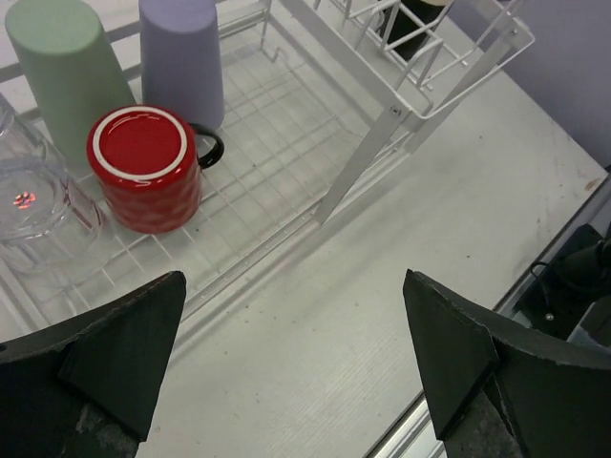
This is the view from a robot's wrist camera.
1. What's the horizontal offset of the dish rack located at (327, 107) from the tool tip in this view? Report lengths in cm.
Right by 3.4 centimeters
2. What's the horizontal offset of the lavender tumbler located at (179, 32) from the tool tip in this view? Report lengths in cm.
Left by 9.5 centimeters
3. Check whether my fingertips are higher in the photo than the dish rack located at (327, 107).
No
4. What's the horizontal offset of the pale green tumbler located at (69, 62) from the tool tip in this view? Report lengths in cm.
Left by 16.5 centimeters
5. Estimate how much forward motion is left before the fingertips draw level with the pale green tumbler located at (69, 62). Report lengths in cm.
About 18.8 centimeters
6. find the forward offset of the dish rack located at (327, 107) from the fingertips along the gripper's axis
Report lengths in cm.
About 40.0 centimeters
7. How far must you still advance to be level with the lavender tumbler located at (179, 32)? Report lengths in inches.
About 9.1 inches
